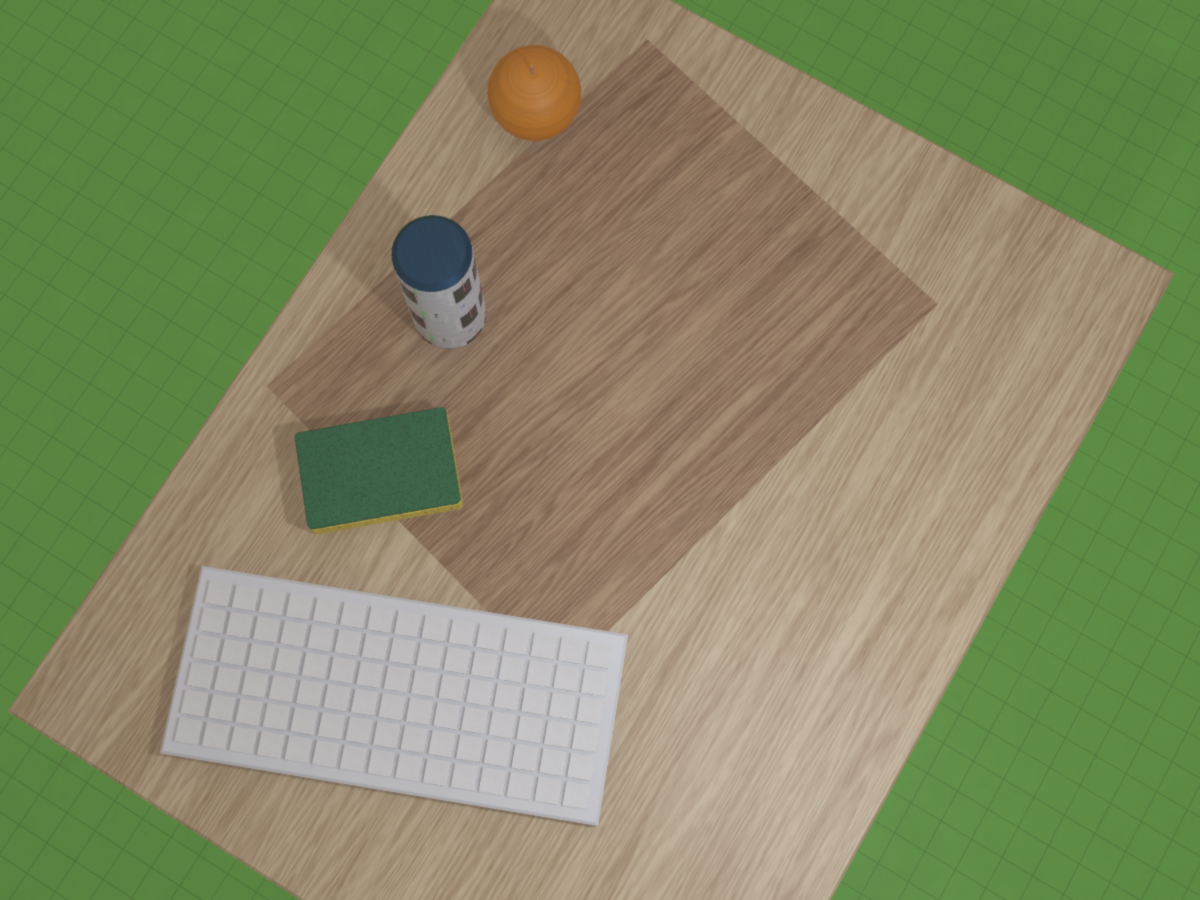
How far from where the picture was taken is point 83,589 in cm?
191.2

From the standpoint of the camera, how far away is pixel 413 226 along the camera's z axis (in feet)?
3.418

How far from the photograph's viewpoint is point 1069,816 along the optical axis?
1848 millimetres

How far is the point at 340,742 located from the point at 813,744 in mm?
323

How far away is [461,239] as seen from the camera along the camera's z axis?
40.94 inches

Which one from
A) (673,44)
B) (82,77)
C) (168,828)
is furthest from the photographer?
(82,77)

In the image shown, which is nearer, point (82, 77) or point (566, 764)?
point (566, 764)

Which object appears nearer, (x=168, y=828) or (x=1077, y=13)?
(x=168, y=828)

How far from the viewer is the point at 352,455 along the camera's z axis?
1.118m

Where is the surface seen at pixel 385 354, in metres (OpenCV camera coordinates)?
(-0.156, -0.069, 1.162)

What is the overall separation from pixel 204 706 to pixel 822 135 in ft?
2.000

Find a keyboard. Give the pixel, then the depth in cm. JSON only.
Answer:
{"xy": [397, 695], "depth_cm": 108.8}

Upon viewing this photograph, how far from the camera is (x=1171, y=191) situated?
6.650 feet

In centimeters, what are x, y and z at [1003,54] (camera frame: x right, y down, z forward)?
(52.3, -51.2, 207.2)

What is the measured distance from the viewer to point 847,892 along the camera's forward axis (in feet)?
5.999

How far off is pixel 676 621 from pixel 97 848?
1021 mm

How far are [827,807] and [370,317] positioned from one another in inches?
18.71

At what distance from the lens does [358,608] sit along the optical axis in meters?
1.102
